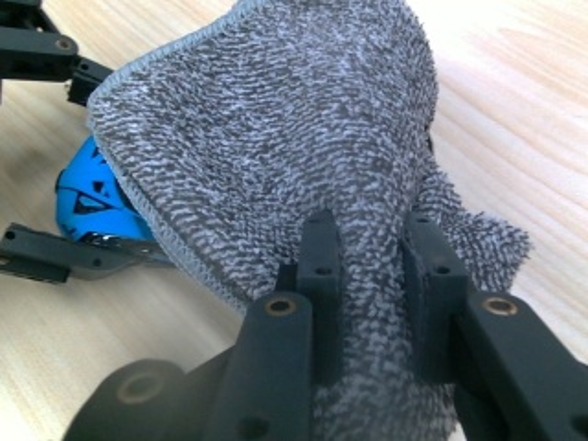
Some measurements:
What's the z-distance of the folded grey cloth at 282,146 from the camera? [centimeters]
The folded grey cloth at 282,146 sits about 10.7 centimeters away.

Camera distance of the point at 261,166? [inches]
Around 4.1 inches.

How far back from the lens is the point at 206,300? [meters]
I'd say 0.162 meters.

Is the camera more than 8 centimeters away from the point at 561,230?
yes

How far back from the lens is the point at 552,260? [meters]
It's about 0.149 meters away.

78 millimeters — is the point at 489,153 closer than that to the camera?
no

